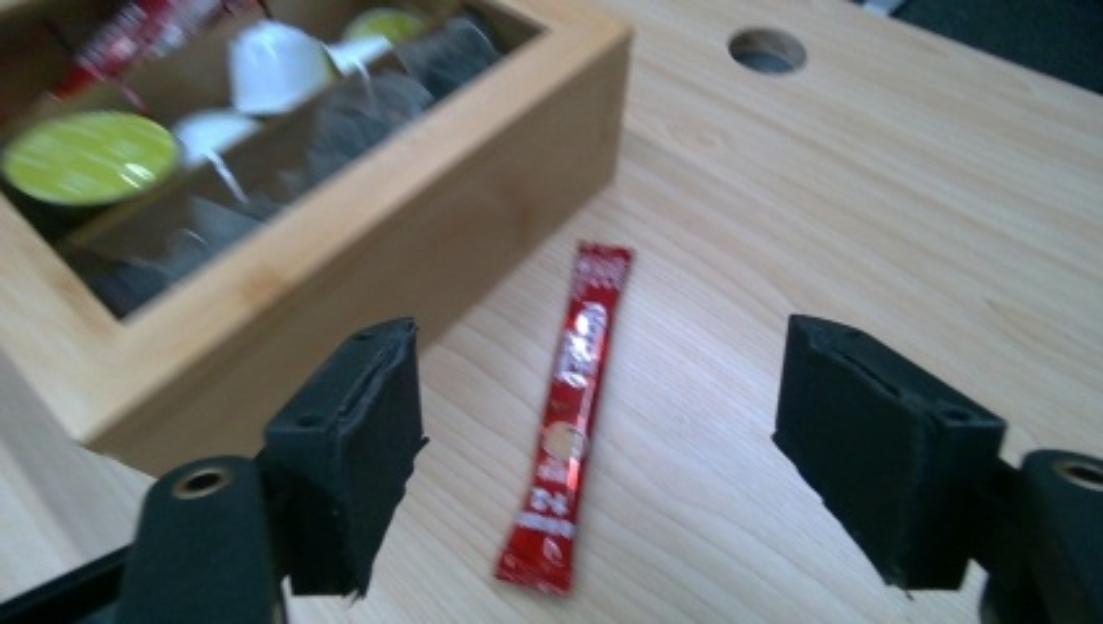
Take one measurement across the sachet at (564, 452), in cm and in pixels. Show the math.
Physical size ~ 14.8 cm
Opposite edges: (530, 589), (616, 246)
Size in pixels = sqrt((616 - 530)**2 + (589 - 246)**2) = 354 px
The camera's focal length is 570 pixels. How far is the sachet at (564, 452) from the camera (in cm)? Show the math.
Distance = focal length * physical size / size in pixels = 570 * 14.8 / 354 = 23.8 cm
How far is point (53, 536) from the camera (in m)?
0.206
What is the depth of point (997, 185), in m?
0.297
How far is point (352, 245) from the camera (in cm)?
17.2
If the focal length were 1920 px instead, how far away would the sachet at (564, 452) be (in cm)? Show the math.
Distance = focal length * physical size / size in pixels = 1920 * 14.8 / 354 = 80.3 cm
